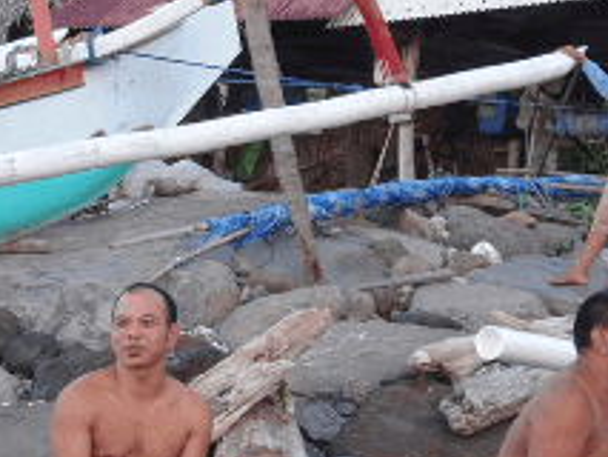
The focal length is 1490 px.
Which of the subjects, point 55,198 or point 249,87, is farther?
point 249,87

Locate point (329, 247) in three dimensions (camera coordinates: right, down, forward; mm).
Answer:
(161, 124, 9841)

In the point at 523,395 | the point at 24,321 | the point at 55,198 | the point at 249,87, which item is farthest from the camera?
the point at 249,87

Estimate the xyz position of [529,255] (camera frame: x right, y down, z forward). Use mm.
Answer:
(1535, 190, 10415)

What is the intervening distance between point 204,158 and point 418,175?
271 centimetres

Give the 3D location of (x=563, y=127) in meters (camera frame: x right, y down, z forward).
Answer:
(2.46, -0.96, 14.54)

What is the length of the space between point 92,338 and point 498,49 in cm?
886

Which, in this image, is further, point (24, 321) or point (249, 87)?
point (249, 87)

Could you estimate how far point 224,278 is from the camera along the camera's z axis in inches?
349

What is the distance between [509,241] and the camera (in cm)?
1071

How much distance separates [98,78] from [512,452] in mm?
7060

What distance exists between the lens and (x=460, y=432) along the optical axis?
6.77 meters

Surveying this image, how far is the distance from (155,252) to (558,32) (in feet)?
24.4

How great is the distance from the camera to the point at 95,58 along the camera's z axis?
10.6 m

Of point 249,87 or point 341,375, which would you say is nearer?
point 341,375

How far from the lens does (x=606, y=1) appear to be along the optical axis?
14.4 m

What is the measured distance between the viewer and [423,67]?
16.7 meters

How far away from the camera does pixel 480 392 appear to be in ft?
22.2

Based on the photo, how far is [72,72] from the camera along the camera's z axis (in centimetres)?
1054

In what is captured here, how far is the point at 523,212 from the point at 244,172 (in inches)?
185

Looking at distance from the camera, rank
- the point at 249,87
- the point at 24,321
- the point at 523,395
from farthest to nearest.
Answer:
the point at 249,87, the point at 24,321, the point at 523,395

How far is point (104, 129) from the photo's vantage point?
10868 mm

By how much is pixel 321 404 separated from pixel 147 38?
409 centimetres
